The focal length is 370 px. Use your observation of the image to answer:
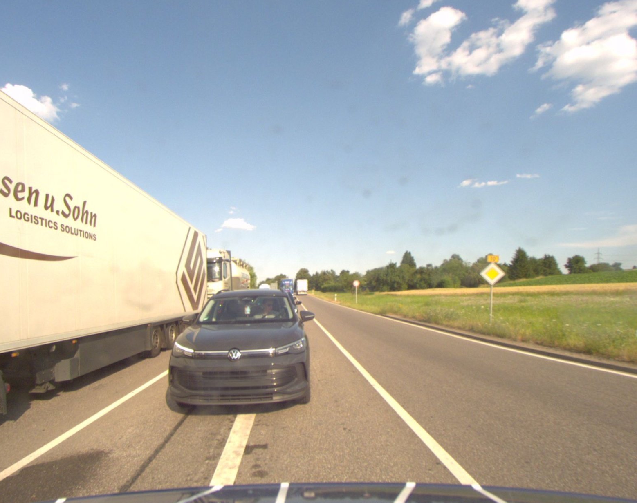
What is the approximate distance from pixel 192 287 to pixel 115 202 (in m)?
5.74

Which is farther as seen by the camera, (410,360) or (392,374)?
(410,360)

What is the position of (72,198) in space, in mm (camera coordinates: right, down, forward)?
(-3811, -812, 5538)

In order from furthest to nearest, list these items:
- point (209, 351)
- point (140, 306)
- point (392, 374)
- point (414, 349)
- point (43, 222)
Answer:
point (414, 349) > point (140, 306) > point (392, 374) > point (43, 222) > point (209, 351)

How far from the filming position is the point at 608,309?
55.4 feet

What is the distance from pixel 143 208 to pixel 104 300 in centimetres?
281

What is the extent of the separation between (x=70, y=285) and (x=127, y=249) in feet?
7.21

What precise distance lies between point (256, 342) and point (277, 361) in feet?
1.70

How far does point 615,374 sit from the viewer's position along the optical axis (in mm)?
6846

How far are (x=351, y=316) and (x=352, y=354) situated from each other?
13.7m

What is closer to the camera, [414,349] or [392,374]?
[392,374]

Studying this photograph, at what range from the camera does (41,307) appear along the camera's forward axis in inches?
182

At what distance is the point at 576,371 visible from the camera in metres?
7.43

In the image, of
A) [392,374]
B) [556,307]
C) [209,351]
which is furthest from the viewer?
[556,307]

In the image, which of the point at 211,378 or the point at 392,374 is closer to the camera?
the point at 211,378

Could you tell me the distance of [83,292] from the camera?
222 inches

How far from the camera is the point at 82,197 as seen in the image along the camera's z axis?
229 inches

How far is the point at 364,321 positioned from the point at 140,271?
1315 cm

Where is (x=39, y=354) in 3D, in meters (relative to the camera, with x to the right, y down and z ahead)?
(-3.72, 1.35, 4.50)

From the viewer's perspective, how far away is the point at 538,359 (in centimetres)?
852

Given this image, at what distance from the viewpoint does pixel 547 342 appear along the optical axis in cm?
951

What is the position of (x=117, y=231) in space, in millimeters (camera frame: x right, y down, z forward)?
(-3923, -387, 6979)

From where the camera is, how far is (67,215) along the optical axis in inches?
213
